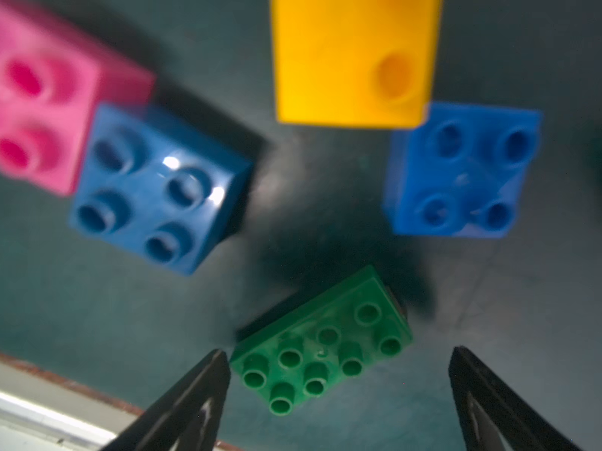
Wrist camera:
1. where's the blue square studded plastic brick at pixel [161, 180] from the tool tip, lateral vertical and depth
left 0.043 m, up 0.068 m, back 0.002 m
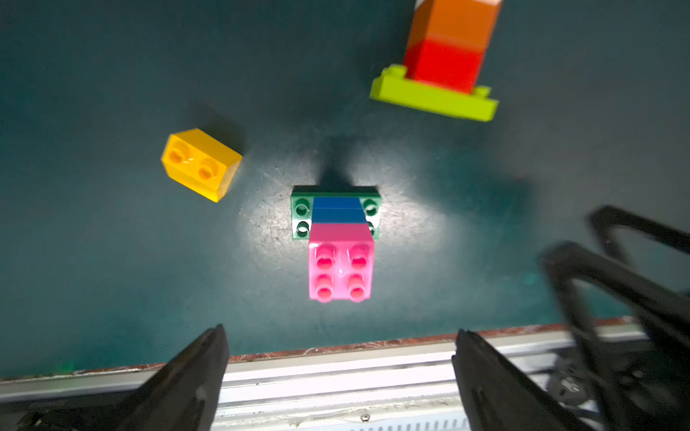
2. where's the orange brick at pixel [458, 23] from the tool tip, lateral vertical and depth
right 0.057 m, up 0.111 m, forward 0.080 m
